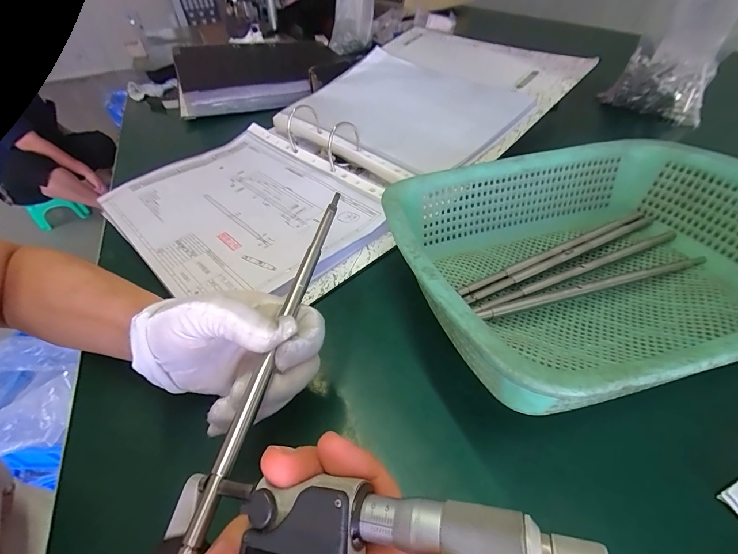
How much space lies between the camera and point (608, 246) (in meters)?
0.330

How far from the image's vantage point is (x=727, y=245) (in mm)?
291

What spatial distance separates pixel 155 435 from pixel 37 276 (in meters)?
0.150

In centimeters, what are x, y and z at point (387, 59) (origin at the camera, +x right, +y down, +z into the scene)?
(2.9, -35.3, 56.6)

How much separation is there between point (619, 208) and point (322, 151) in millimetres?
350

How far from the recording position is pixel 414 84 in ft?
1.720

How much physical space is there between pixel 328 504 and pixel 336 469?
0.62 inches

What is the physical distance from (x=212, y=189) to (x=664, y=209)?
0.482 meters

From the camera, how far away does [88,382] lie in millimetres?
266

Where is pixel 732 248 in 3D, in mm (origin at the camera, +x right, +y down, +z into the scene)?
(301, -24, 289)

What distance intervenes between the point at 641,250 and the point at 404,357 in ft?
0.788

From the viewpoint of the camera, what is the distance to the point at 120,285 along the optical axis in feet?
0.857

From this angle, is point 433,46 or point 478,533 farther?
point 433,46

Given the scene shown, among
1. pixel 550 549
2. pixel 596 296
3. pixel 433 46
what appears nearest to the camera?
pixel 550 549

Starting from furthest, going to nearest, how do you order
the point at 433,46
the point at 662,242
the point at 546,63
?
the point at 433,46, the point at 546,63, the point at 662,242

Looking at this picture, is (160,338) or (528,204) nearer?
(160,338)

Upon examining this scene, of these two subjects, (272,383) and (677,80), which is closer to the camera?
(272,383)

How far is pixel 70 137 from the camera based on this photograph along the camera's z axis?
4.812 feet

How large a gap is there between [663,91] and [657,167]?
0.929ft

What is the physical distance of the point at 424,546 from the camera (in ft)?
0.358

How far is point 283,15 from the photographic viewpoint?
1054 mm

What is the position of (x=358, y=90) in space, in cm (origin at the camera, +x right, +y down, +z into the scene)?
(-1.7, -29.8, 55.6)

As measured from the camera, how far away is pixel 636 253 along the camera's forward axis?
0.315 meters
